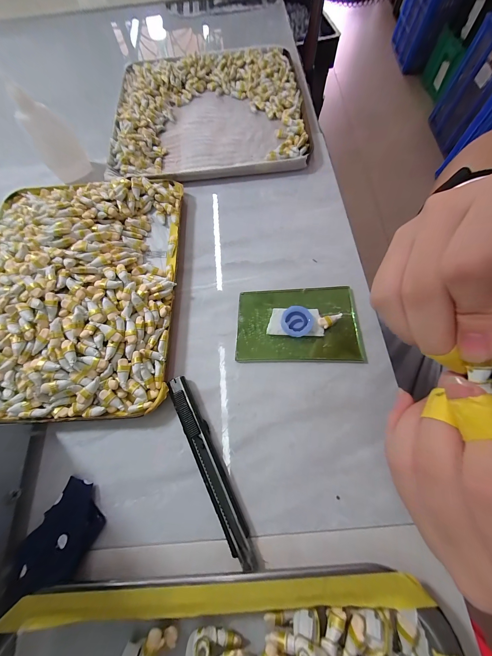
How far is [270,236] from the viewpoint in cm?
24.0

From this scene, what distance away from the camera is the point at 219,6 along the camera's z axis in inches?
15.39

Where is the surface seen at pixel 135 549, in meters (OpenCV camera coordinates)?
(-0.075, 0.151, 0.156)

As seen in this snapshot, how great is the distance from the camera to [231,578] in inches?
5.31

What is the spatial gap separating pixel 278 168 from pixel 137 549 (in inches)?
14.38

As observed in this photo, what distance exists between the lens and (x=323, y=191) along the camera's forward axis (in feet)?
0.835

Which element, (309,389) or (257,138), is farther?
(257,138)

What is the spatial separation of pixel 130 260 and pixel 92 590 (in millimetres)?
234

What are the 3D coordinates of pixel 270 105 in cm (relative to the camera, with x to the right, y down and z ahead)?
(3.2, -28.6, 29.3)

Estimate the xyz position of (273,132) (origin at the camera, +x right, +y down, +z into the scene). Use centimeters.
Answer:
(3.4, -24.2, 28.3)

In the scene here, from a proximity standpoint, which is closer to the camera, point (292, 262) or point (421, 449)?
point (421, 449)

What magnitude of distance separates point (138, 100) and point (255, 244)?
265 millimetres

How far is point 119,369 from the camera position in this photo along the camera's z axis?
0.584ft

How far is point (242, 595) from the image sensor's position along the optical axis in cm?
13.1

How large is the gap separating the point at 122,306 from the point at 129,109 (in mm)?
281

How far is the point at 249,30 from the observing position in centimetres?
41.0

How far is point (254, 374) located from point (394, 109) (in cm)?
193.6

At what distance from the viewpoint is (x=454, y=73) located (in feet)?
3.918

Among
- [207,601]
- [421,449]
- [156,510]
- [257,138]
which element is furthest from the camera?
[257,138]

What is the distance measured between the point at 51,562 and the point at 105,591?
0.142 ft

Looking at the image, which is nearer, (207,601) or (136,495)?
(207,601)

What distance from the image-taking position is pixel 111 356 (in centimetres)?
18.0

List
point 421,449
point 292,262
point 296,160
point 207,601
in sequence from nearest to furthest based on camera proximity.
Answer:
point 421,449 < point 207,601 < point 292,262 < point 296,160
